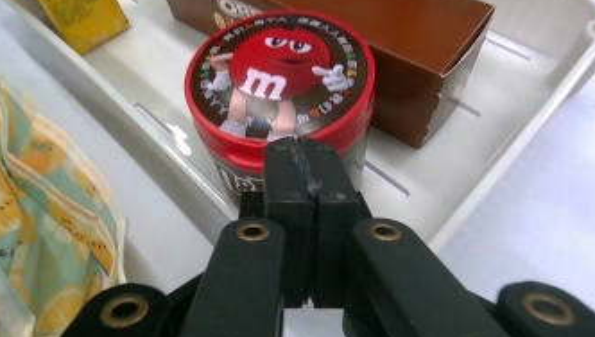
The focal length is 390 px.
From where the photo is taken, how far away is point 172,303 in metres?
0.060

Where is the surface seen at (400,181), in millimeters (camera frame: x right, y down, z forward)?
(49, 6, 189)

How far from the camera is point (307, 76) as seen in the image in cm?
12.7

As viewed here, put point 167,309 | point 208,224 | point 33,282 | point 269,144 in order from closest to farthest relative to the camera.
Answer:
1. point 167,309
2. point 269,144
3. point 33,282
4. point 208,224

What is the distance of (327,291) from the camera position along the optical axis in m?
0.082

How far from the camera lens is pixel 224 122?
0.388 feet

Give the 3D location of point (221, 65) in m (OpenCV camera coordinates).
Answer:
(-0.027, -0.036, 0.133)

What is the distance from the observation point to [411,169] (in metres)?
0.192

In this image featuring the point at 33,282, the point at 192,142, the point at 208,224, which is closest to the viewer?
the point at 33,282

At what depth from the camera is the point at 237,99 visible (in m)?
0.125

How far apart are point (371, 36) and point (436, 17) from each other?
0.029 m

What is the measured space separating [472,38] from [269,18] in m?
0.084

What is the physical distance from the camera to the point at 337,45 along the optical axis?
0.133 metres

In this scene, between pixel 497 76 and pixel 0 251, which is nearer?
pixel 0 251

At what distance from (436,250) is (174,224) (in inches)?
4.60

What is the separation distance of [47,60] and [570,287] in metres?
0.316

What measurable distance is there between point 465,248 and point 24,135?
0.662 ft

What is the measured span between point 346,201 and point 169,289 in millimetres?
122

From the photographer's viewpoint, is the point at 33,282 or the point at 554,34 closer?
the point at 33,282

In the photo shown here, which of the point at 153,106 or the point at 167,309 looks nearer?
the point at 167,309

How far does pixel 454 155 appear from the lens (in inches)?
7.69

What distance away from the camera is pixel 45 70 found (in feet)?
0.807

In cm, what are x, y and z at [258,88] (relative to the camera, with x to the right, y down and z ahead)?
(-1.3, -2.6, 12.6)
